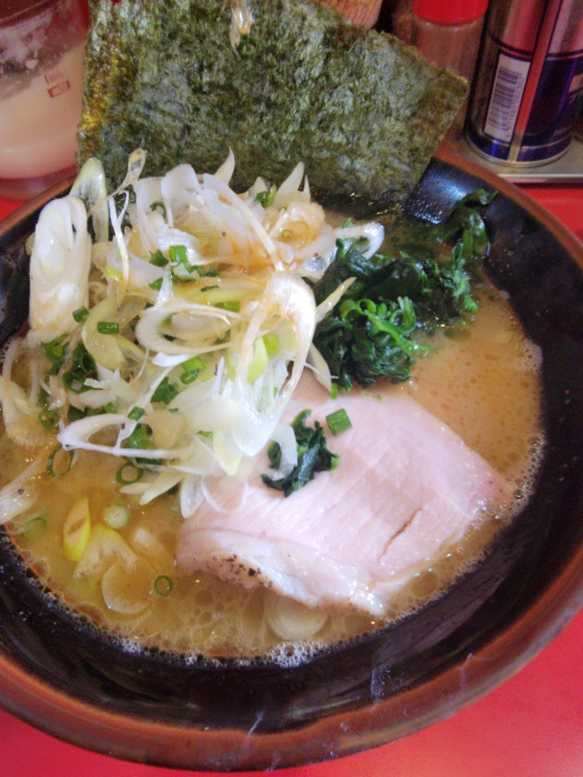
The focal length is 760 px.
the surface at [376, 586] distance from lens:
0.22 m
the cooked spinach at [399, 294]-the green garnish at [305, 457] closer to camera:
the green garnish
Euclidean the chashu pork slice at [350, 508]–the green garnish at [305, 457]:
0.02 m
